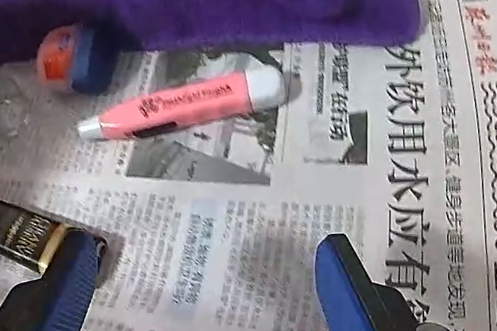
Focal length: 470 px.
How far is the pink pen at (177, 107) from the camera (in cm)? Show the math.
Actual span ≈ 9.7 cm
Opposite edges: (78, 130), (299, 81)
Apparent span = √((299 - 78)² + (130 - 81)²) = 226 px
Depth = focal length · actual span / apparent span = 470 · 9.7 / 226 = 20.2 cm
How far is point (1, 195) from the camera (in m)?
0.20
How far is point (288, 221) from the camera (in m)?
0.16
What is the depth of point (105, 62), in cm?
21.4
